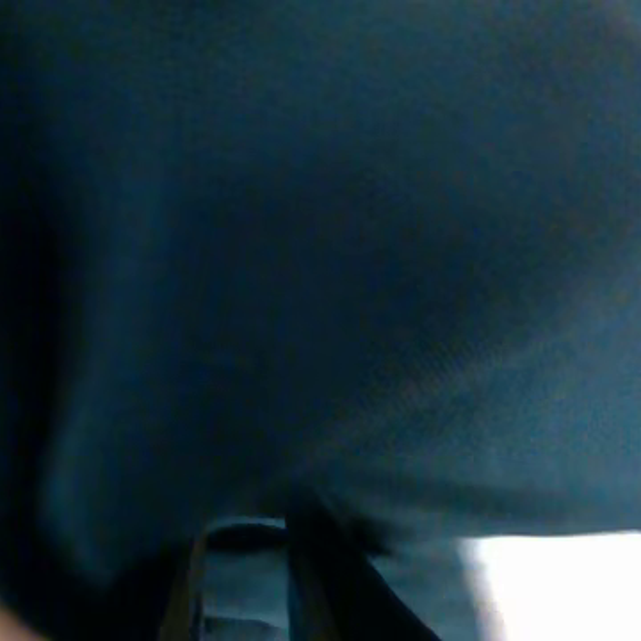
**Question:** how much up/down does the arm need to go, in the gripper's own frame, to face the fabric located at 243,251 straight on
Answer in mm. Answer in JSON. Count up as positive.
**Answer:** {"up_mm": 31}

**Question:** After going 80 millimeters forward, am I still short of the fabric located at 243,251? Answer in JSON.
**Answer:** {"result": false}

